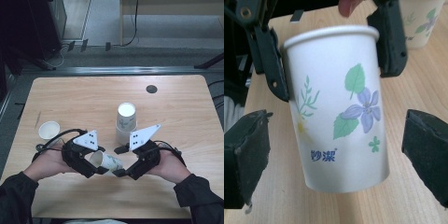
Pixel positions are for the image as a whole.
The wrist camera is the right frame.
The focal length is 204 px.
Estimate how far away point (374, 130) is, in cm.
10.7
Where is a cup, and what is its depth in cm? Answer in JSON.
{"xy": [339, 107], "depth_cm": 10.1}
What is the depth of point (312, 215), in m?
0.19
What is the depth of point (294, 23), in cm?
41.7
